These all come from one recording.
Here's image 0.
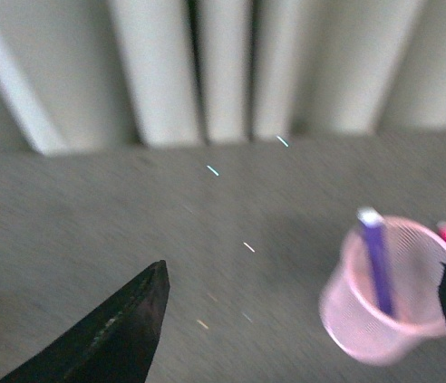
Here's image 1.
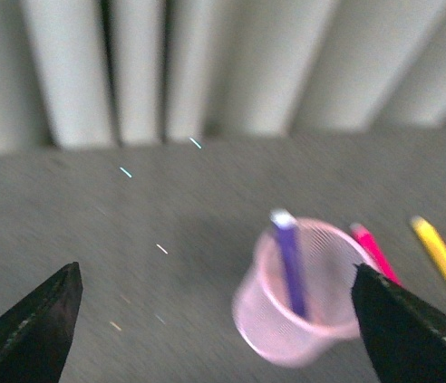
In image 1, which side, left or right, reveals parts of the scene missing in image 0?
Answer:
Right.
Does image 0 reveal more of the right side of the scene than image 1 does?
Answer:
No.
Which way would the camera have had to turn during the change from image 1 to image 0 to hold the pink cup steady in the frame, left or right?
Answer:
Right.
